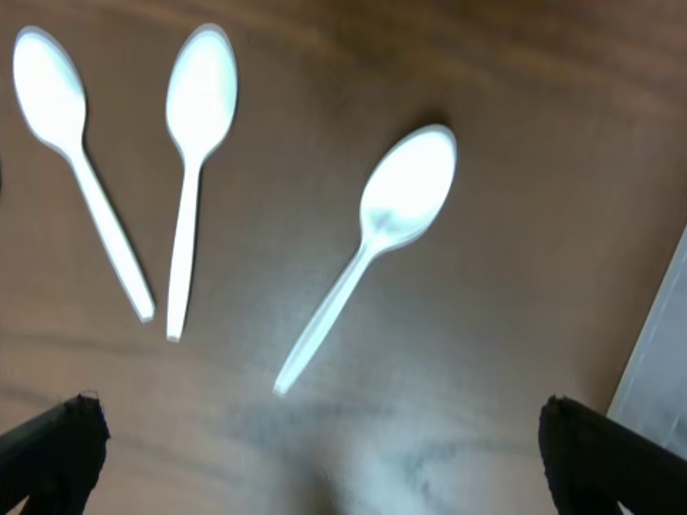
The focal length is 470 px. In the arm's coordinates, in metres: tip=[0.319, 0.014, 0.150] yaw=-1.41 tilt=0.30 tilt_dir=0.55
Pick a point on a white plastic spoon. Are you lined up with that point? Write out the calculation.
White plastic spoon: at (407, 188)
Going straight down, the gripper lands at: (350, 268)
Gap right in the image ≈ 0.027 m
Gap up in the image ≈ 0.044 m
Image right, in the arm's axes = (cos(yaw), sin(yaw)) = (cos(-1.41), sin(-1.41)) = (0.160, -0.987)
Image up, in the arm's axes = (-sin(yaw), cos(yaw)) = (0.987, 0.160)
Move = gap right · image right + gap up · image up = 0.027 · (0.160, -0.987) + 0.044 · (0.987, 0.160) = (0.048, -0.020) m
Target = tip + move = (0.319, 0.014) + (0.048, -0.020) = (0.367, -0.006) m
Distance to move = √(0.048² + (-0.020)²) = 0.052 m
Lined up (within 0.02 m)? 0.052 ≥ 0.02, so no
